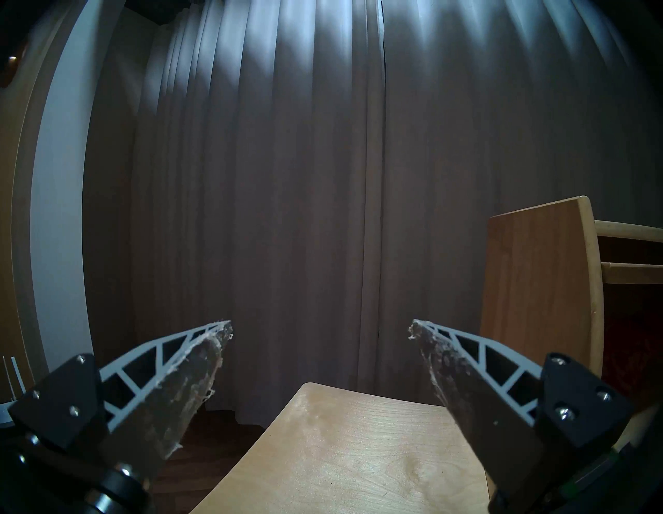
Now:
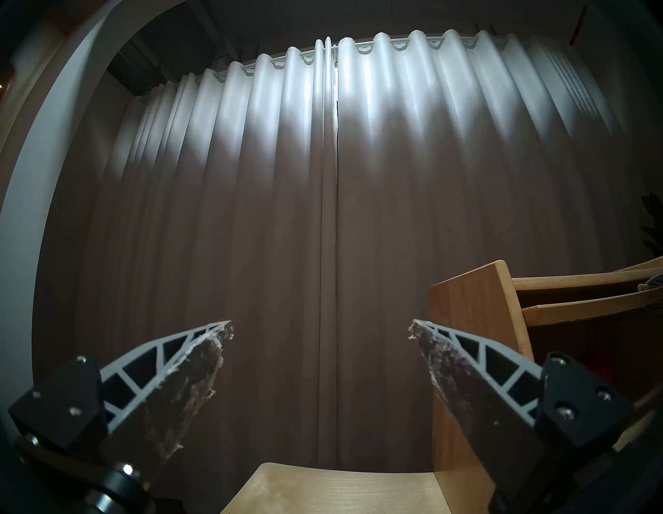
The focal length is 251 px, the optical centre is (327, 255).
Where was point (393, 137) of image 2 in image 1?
[449, 40]
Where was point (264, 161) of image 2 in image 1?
[300, 75]
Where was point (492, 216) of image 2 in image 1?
[560, 140]
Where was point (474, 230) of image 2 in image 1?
[540, 153]
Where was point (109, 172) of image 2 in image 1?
[144, 106]
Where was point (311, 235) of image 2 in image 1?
[354, 156]
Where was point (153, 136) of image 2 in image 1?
[182, 62]
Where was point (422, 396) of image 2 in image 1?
[464, 327]
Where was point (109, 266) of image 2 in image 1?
[157, 199]
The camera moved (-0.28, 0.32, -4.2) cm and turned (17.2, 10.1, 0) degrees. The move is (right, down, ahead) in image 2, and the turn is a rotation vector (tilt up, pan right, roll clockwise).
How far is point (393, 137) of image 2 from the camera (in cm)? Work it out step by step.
Match in image 1: (449, 40)
Lens distortion: too large to triangulate
Estimated depth ~ 134.3 cm
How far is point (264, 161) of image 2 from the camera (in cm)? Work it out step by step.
Match in image 1: (300, 75)
Lens distortion: too large to triangulate
Estimated depth ~ 145.4 cm
